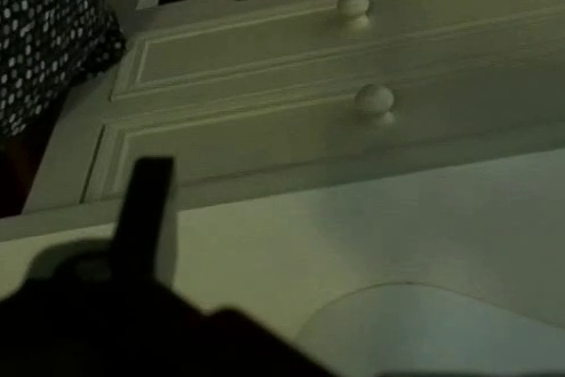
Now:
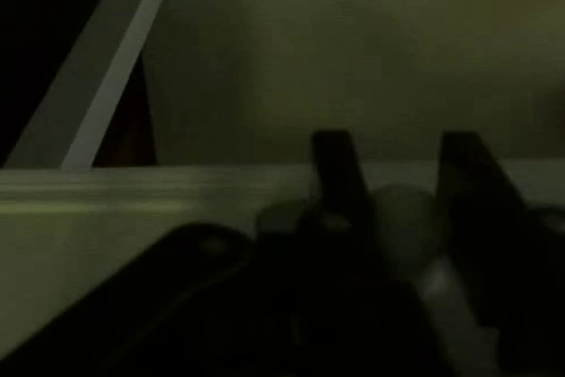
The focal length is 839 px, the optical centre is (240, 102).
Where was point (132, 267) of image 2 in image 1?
on the gripper
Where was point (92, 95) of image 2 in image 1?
out of view
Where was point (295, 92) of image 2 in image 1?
out of view
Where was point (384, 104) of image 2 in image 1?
out of view
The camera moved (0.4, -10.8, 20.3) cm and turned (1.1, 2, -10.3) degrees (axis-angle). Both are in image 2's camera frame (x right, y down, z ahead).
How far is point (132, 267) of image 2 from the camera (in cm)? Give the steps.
In image 1: it moves with the camera, so can't triangulate
Estimated depth ≈ 11.5 cm
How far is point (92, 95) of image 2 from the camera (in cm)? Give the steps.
In image 1: out of view, so can't triangulate
Estimated depth ≈ 46.5 cm
